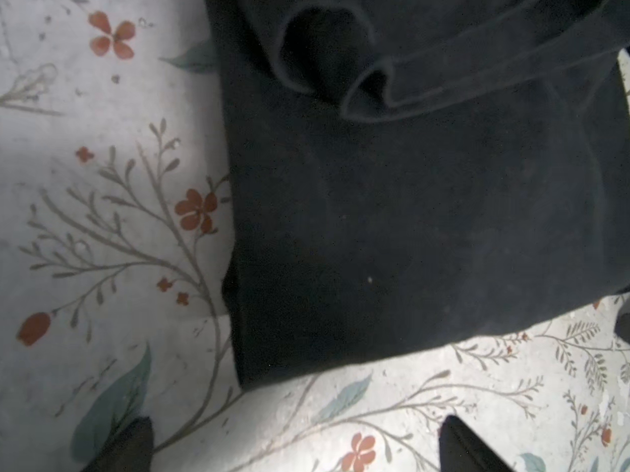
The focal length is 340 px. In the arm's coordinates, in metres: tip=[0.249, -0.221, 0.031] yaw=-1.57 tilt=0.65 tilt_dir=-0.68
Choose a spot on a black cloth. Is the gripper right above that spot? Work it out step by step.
Black cloth: pixel (443, 208)
Where the gripper would land: (263, 408)
Offset right in the image ≈ 0.052 m
Offset up in the image ≈ 0.062 m
Image right, in the arm's axes = (cos(yaw), sin(yaw)) = (cos(-1.57), sin(-1.57)) = (0.001, -1.000)
Image up, in the arm's axes = (-sin(yaw), cos(yaw)) = (1.000, 0.001)
Move = offset right * image right + offset up * image up = 0.052 * (0.001, -1.000) + 0.062 * (1.000, 0.001) = (0.062, -0.052) m
Goal = tip + move = (0.249, -0.221) + (0.062, -0.052) = (0.311, -0.273) m
Distance to move = sqrt(0.062^2 + (-0.052)^2) = 0.081 m
Lined up (within 0.02 m)? 0.081 >= 0.02, so no
